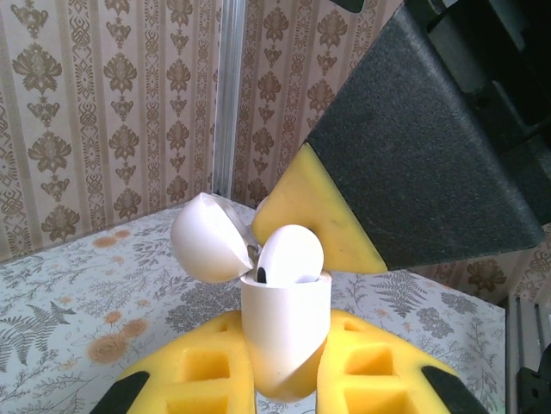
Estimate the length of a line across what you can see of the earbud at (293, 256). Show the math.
True span ≈ 1.6 cm
Edges: (259, 256), (323, 256)
Span in the image = 323 − 259 = 64 px
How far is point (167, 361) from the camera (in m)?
0.06
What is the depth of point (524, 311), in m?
0.59
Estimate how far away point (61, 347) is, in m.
0.41
